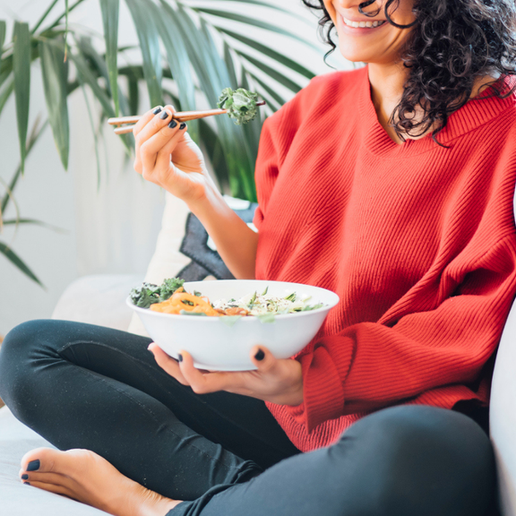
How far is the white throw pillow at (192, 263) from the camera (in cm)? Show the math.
Edge pixels: (182, 200), (142, 335)
Physical size ≈ 26.6 cm
Size in pixels = √((182 - 142)² + (335 - 200)²) = 141 px
Focal length ≈ 730 px
Depth = focal length × physical size / size in pixels = 730 × 26.6 / 141 = 137.7 cm
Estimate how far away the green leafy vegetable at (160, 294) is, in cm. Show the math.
Edge pixels: (133, 302), (184, 280)
Physical size ≈ 6.1 cm
Size in pixels = √((184 - 133)² + (302 - 280)²) = 56 px
Depth = focal length × physical size / size in pixels = 730 × 6.1 / 56 = 79.5 cm
